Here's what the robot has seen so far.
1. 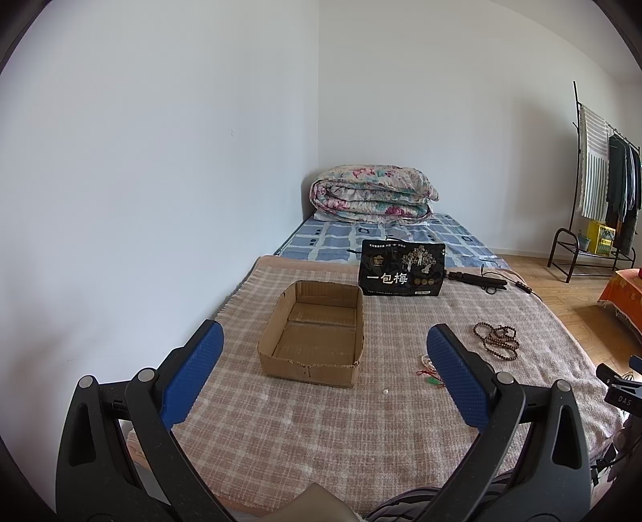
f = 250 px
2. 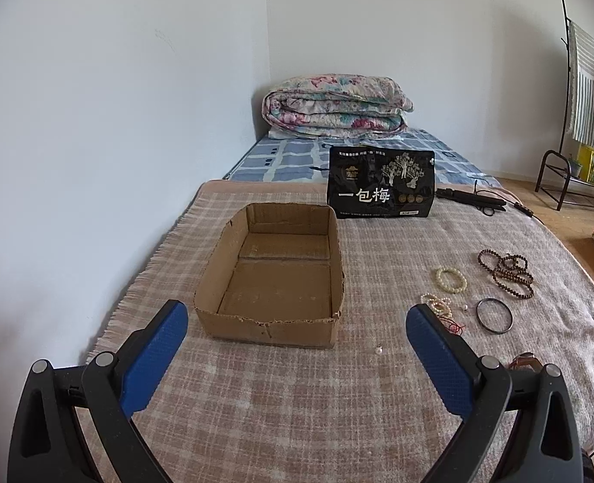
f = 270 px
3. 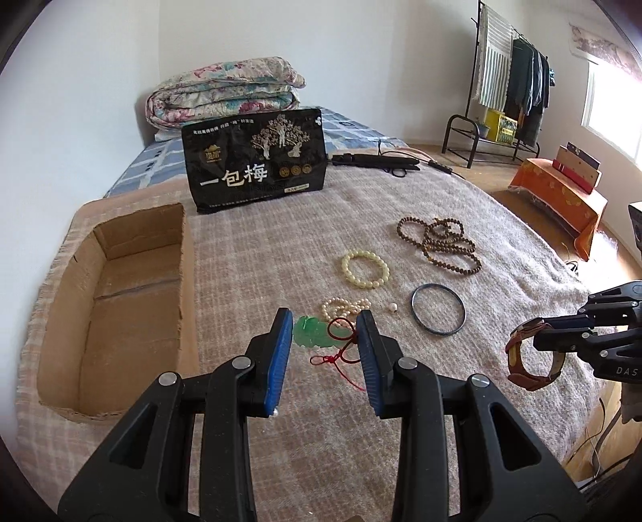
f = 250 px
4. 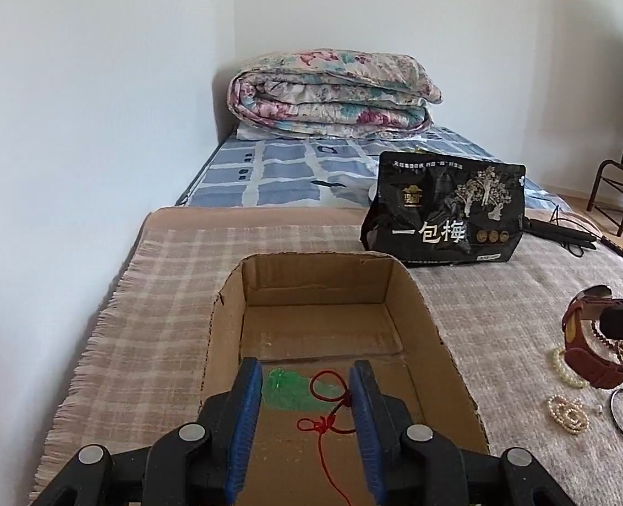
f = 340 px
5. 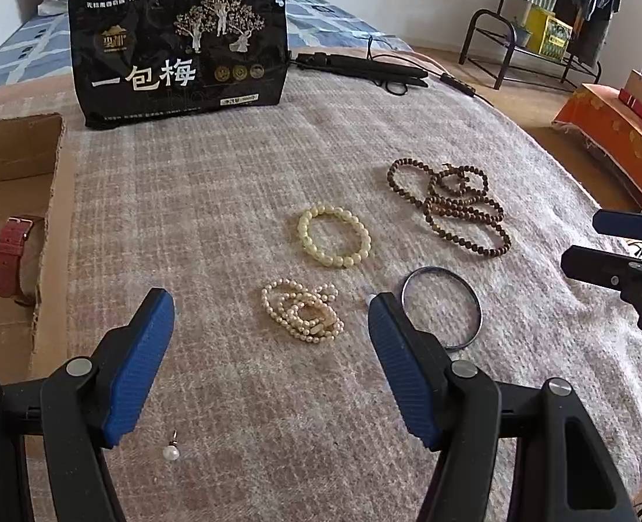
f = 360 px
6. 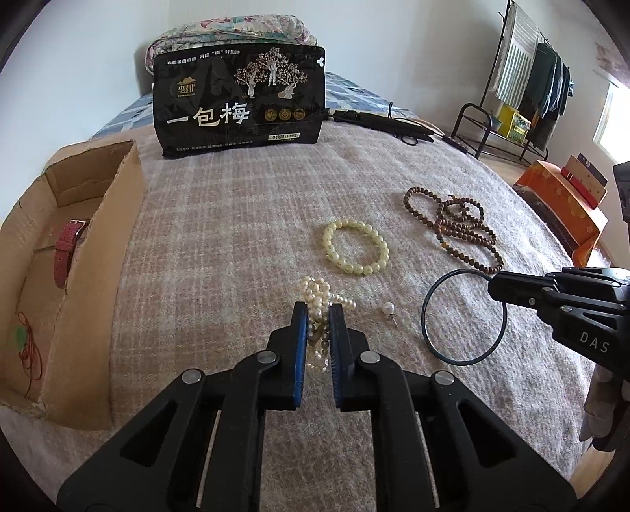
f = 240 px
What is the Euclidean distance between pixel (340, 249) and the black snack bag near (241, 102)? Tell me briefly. Approximately 9.3 inches.
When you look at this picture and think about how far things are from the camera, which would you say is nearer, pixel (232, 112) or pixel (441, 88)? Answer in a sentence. It looks like pixel (232, 112) is nearer.
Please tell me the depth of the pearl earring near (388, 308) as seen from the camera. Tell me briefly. Approximately 6.3 inches.
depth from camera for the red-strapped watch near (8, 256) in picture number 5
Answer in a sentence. It's 5.6 inches away.
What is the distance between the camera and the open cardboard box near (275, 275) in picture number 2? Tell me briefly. Roughly 16.1 inches from the viewpoint.
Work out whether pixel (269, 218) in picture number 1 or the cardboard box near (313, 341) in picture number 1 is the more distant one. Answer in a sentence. It would be pixel (269, 218) in picture number 1.
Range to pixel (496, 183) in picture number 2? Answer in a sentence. The depth is 30.1 inches.
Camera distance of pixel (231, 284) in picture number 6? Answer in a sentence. It's 6.4 inches away.
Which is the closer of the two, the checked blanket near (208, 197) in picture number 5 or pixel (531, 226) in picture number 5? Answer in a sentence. The checked blanket near (208, 197) in picture number 5 is closer.
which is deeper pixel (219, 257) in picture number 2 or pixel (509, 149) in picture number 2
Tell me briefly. Farther: pixel (509, 149) in picture number 2
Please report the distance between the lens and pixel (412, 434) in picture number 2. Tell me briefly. Roughly 7.9 inches from the viewpoint.
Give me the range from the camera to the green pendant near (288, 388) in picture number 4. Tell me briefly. Close to 10.6 inches.
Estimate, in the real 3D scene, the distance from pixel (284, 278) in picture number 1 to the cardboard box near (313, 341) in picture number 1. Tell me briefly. Roughly 11.9 inches in a straight line.
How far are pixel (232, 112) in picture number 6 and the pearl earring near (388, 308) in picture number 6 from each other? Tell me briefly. Close to 11.6 inches.
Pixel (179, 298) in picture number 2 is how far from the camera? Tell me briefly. About 14.6 inches.
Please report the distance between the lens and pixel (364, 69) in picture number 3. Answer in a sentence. That's 55.4 inches.
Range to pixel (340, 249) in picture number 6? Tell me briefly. Approximately 7.8 inches.
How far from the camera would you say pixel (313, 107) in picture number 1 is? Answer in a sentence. Pixel (313, 107) in picture number 1 sits about 58.6 inches away.
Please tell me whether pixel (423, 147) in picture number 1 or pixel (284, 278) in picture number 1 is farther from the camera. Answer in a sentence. It's pixel (423, 147) in picture number 1.
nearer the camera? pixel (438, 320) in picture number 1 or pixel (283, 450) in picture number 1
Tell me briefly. Looks like pixel (283, 450) in picture number 1.
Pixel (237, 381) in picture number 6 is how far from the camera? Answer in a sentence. That's 2.6 inches.
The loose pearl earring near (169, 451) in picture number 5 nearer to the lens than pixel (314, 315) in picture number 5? Yes
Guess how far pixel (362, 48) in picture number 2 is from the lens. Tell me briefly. Roughly 52.1 inches from the viewpoint.
